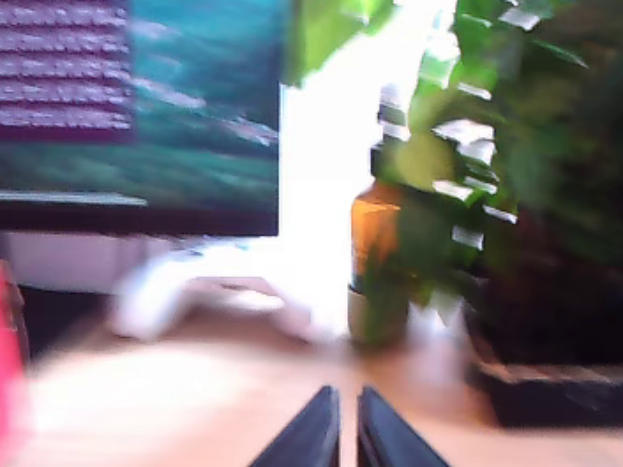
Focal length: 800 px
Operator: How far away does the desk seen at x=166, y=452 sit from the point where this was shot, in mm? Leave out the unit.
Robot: 460
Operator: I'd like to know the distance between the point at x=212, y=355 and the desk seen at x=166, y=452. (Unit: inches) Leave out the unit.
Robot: 4.8
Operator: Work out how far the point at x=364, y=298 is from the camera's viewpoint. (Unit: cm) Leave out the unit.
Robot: 56.0
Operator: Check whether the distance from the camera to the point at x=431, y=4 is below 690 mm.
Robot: Yes
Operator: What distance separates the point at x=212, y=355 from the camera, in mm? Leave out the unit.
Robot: 576
